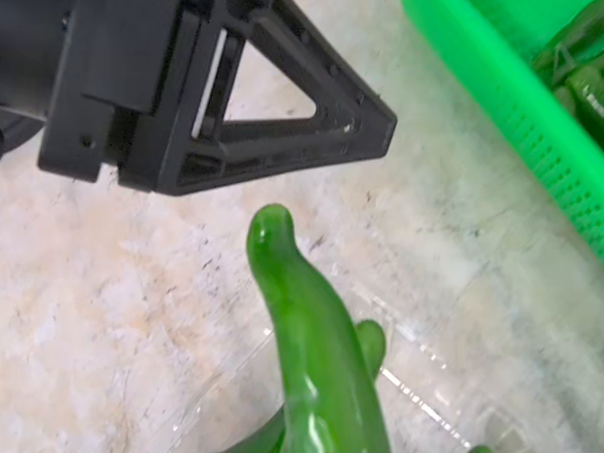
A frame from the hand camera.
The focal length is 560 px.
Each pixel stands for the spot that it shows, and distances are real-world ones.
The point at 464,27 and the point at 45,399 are 28.8 cm apart.
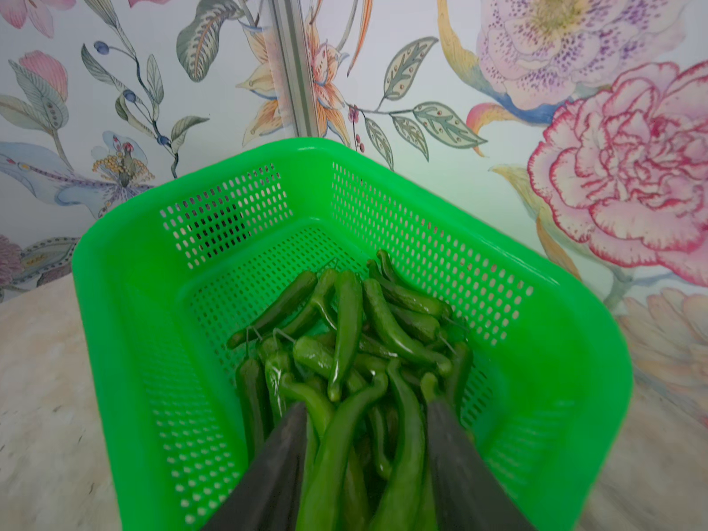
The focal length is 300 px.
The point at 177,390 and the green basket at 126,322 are 5.9 cm apart.
